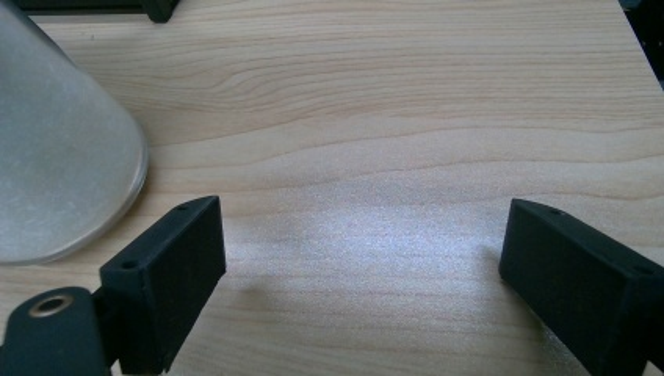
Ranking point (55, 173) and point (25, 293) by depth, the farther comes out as point (25, 293).
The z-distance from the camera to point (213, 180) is 17.3 centimetres.
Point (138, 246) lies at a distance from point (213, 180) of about 10.7 centimetres.
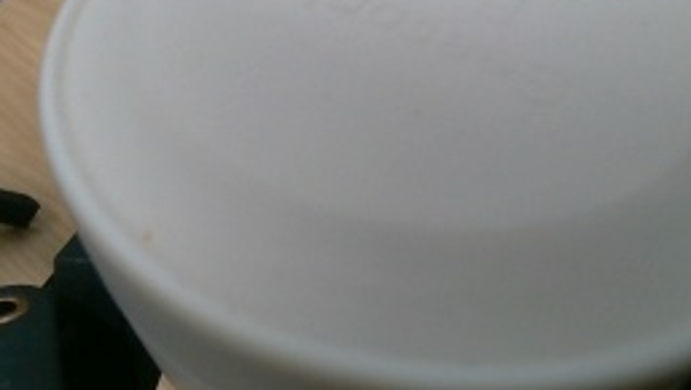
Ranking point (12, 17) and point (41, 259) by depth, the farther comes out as point (12, 17).
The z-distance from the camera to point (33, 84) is 48.1 centimetres.
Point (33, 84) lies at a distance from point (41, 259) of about 18.8 centimetres.
